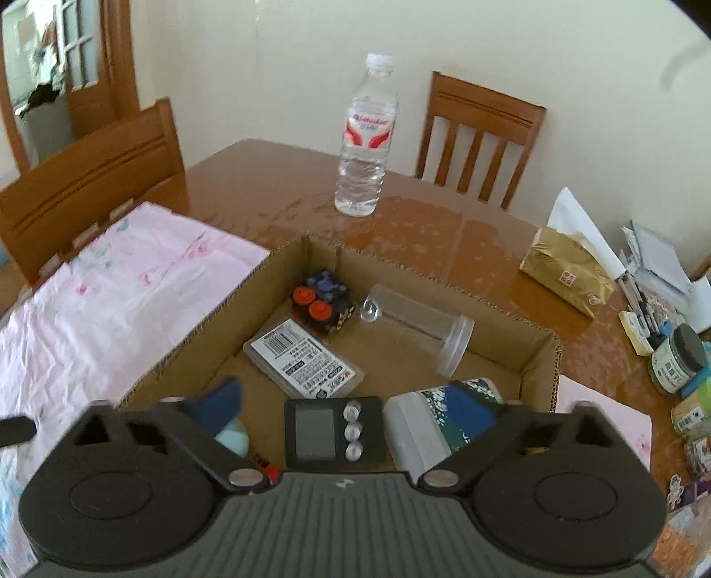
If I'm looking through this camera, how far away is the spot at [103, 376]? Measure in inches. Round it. 10
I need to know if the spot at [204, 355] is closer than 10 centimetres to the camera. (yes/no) No.
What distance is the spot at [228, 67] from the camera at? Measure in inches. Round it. 44
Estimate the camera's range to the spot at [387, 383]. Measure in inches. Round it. 11
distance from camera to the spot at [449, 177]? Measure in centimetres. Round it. 106
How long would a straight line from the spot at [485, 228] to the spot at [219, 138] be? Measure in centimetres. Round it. 145
